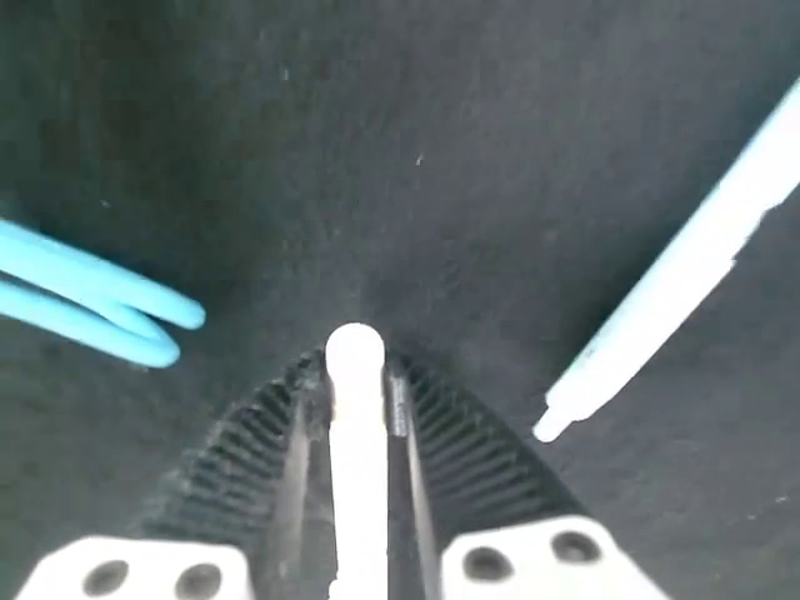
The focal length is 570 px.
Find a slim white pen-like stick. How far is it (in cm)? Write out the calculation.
Pixel: (698, 256)
Opposite edges: (661, 253), (709, 292)
Apparent size = √((709 - 661)² + (292 - 253)²) = 62 px
Actual size ≈ 1.4 cm
Depth = focal length × actual size / apparent size = 570 × 1.4 / 62 = 12.9 cm
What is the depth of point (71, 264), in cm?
12.7
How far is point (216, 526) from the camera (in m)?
0.08
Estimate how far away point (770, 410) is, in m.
0.14
